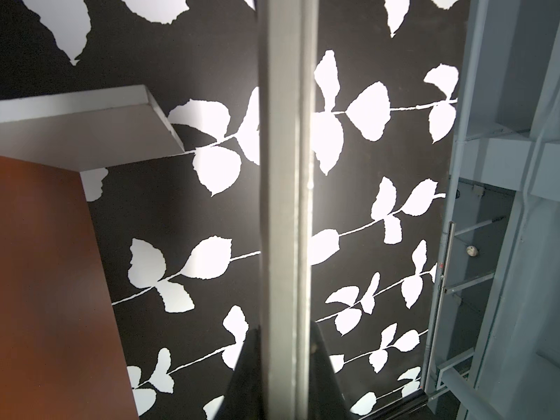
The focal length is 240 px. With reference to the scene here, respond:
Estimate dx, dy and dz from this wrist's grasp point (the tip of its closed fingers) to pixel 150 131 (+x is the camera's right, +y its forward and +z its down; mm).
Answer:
(-97, 79, -104)

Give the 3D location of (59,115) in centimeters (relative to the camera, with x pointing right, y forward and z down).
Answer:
(-11.8, 12.1, -4.7)

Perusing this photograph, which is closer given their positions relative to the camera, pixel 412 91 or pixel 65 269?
pixel 65 269

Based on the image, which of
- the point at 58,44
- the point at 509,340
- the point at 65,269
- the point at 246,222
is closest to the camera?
the point at 65,269

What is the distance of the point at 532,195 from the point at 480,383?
62.34 inches

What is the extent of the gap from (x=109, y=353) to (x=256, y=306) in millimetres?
300

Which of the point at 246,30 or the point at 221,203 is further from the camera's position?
the point at 221,203

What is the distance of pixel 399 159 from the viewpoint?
501 mm

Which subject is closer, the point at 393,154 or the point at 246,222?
the point at 246,222

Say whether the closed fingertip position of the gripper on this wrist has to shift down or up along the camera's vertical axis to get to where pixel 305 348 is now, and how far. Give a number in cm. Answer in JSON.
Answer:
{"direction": "up", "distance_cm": 1.8}

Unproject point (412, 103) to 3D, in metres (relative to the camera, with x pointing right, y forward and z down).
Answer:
(0.261, 0.468, -0.199)

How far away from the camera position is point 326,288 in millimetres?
552

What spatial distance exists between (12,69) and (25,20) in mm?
56

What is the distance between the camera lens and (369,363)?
69.7cm

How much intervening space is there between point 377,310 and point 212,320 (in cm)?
42.4

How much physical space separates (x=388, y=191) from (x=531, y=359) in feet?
8.437

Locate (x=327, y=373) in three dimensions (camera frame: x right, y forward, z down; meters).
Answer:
(0.012, 0.062, 0.039)

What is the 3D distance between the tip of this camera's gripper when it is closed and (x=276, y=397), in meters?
0.040

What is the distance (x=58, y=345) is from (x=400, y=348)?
0.810 meters

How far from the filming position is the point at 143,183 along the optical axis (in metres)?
0.361

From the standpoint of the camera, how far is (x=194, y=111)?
0.349 metres

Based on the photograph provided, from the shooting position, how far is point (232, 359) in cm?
53.3

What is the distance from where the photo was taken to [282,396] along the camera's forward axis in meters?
0.057

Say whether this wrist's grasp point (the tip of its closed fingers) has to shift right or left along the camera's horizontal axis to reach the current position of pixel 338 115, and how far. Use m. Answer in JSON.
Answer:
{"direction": "right", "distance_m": 0.108}

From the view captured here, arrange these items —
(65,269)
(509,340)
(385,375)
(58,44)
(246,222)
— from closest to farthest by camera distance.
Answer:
(65,269) → (58,44) → (246,222) → (385,375) → (509,340)

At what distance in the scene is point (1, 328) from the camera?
5.28 inches

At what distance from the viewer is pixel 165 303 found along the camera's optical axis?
44.0cm
